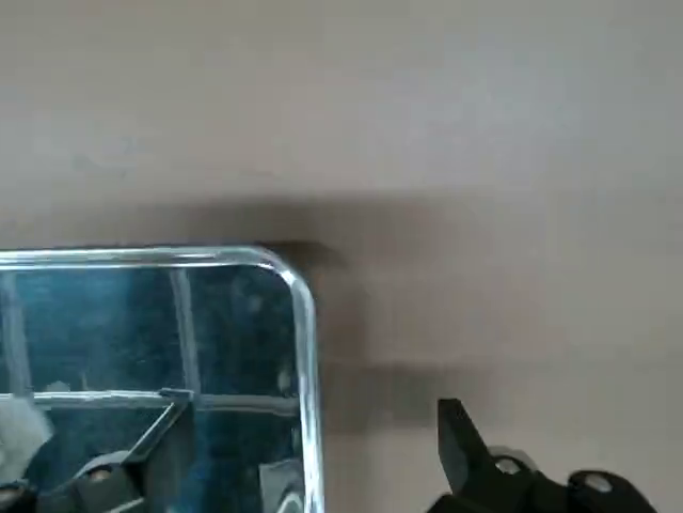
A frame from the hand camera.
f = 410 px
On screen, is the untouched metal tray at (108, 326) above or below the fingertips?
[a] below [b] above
[b]
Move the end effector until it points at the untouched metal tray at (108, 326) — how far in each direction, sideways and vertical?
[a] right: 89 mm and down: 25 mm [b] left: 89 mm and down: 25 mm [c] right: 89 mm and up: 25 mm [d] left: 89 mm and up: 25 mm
[d]
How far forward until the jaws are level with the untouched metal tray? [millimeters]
17 mm
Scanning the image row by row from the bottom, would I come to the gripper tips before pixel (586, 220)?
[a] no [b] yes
[b]
